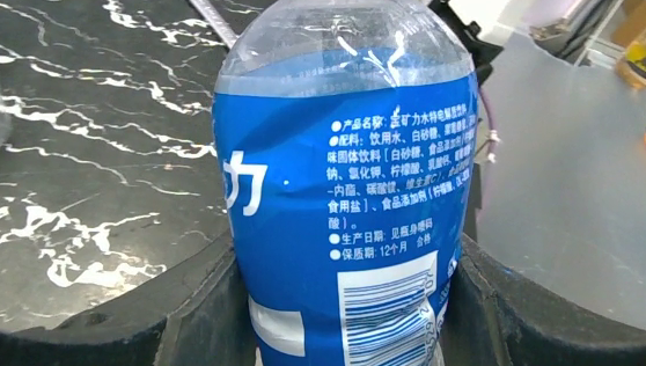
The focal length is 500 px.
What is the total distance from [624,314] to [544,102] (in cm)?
31.1

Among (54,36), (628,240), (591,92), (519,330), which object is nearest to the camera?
(519,330)

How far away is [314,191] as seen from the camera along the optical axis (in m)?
0.09

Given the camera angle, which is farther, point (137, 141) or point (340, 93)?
point (137, 141)

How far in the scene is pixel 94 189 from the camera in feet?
1.41

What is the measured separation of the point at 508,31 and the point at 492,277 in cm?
42.4

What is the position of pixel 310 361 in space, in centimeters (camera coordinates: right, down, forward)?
(-0.2, 3.5, 10.1)

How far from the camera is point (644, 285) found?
1.830 ft

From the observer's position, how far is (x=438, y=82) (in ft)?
0.29

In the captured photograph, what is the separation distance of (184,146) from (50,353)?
1.470 feet

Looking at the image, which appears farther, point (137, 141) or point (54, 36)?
point (54, 36)

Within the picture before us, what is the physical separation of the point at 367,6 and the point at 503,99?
633 millimetres

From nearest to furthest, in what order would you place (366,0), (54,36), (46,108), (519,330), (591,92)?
(519,330), (366,0), (46,108), (54,36), (591,92)

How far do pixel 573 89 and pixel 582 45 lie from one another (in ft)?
0.29

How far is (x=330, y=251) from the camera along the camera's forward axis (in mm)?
92

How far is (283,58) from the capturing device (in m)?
0.09

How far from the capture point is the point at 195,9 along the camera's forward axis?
1.924 feet

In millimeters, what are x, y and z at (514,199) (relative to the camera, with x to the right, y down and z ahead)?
(224, 19, 571)

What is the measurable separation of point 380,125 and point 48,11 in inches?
21.63

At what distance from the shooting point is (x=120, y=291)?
15.49 inches

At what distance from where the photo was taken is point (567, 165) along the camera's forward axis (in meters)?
0.64

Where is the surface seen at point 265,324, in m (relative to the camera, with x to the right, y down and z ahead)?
(-0.012, 0.029, 0.106)

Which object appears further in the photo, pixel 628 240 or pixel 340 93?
pixel 628 240
